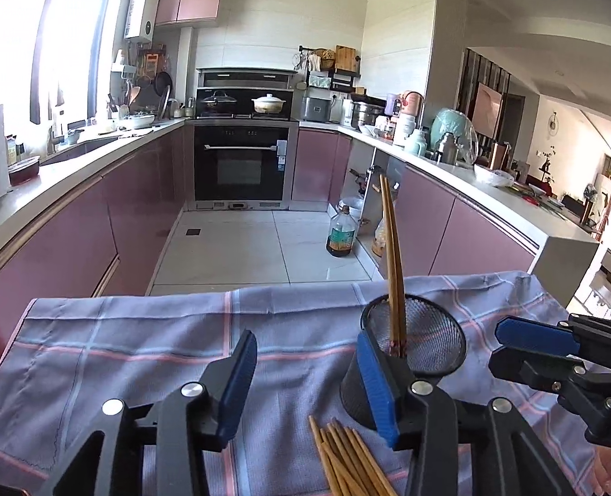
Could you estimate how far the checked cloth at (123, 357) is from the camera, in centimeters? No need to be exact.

That's 23 cm.

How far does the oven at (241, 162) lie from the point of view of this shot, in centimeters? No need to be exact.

Around 218 cm.

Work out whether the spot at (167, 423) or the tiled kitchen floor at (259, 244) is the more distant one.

That would be the tiled kitchen floor at (259, 244).

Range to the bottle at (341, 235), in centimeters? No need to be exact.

The camera is 183 cm from the bottle at (341, 235).

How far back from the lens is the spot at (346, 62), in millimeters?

It's 2298 mm away.

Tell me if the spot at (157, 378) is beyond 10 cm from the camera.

yep

